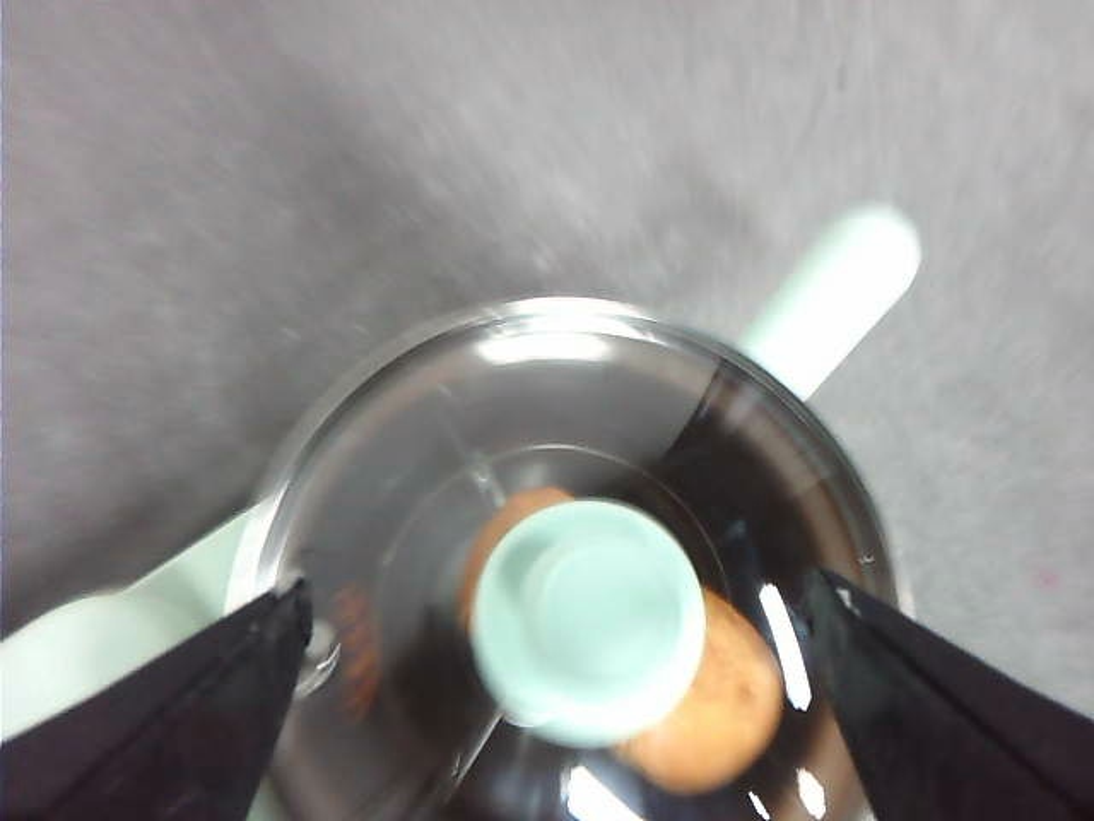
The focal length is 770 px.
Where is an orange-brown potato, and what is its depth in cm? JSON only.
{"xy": [723, 722], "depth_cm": 19.8}
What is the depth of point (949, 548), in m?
0.35
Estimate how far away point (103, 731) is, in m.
0.08
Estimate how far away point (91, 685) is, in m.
0.22
